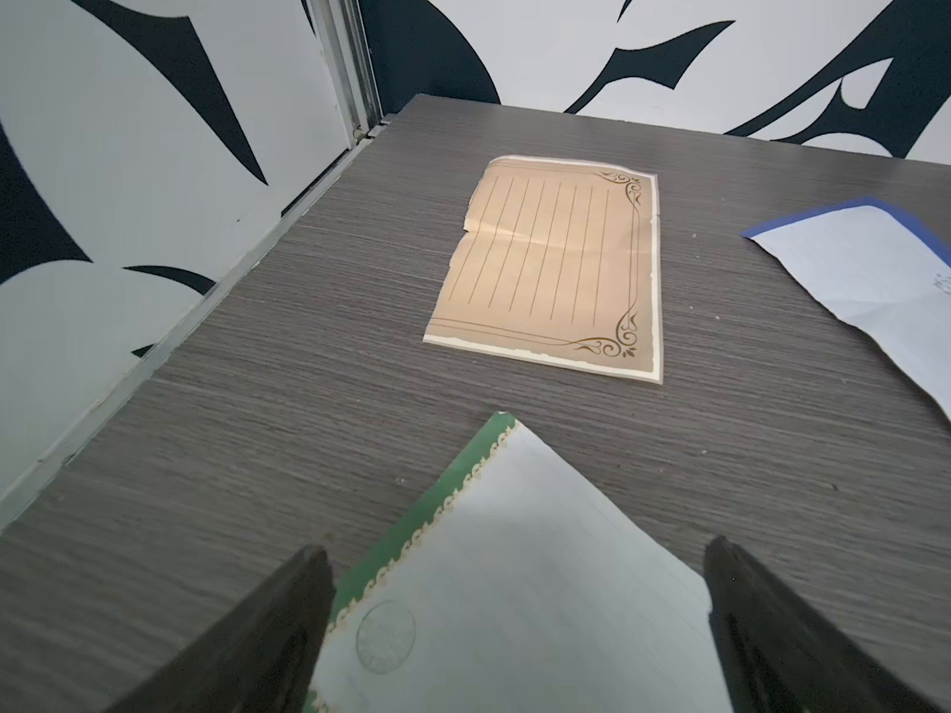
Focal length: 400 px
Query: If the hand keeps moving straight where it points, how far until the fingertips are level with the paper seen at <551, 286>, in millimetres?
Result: 164 millimetres
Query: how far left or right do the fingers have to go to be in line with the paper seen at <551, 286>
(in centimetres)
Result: 2.3 centimetres to the right
